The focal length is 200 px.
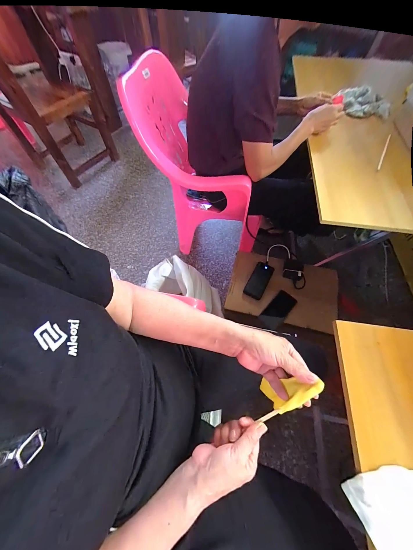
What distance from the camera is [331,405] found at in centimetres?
67.7

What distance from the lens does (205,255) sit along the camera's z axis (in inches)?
43.00

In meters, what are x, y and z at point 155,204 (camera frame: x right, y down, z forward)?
(-0.335, -0.464, 1.331)

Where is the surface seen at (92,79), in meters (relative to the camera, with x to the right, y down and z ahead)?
(-0.852, -1.465, 1.507)

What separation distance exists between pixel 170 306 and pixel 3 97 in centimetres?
169.3

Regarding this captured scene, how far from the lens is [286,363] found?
304 mm

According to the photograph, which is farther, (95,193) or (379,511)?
(95,193)

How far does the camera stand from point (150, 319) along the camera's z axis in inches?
13.63

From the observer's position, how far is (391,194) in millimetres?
576

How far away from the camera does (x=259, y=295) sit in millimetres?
782

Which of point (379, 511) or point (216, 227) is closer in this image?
point (379, 511)

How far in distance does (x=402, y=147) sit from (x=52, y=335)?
1040 millimetres

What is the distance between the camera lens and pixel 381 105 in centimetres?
78.1

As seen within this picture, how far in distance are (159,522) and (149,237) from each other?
3.617ft

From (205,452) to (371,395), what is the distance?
30.6cm

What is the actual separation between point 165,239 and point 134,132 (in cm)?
62.6

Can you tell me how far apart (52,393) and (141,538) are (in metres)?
0.23

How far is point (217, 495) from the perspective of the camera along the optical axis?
26.2 centimetres

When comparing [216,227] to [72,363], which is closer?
[72,363]

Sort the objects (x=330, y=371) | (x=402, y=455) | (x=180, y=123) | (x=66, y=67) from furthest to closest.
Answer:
1. (x=66, y=67)
2. (x=180, y=123)
3. (x=330, y=371)
4. (x=402, y=455)

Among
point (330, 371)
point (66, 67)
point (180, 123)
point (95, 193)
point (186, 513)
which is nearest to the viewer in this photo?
point (186, 513)

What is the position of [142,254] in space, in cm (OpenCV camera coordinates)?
(-35.1, -11.4, 110.6)

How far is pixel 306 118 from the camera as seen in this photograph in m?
0.63
